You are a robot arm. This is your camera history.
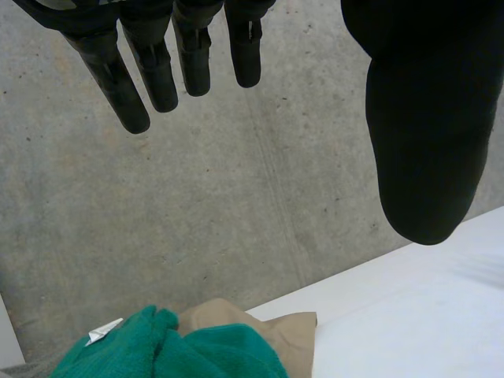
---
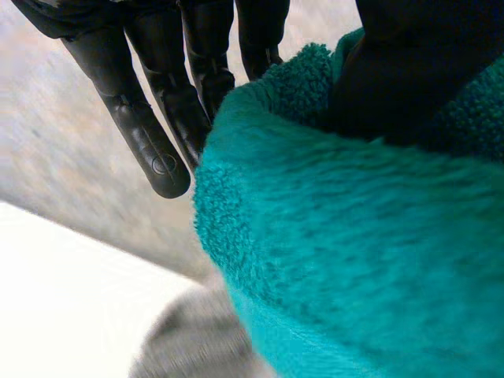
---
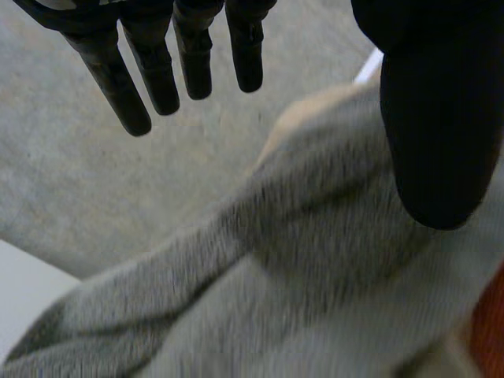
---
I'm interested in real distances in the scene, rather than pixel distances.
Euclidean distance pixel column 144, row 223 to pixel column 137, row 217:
0.013 m.
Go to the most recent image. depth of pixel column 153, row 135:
0.469 m.
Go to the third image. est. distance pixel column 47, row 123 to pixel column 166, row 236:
0.235 m.
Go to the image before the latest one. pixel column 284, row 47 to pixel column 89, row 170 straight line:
0.372 m.
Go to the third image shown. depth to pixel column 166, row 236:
0.488 m.
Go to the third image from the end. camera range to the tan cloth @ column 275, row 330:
0.484 m.
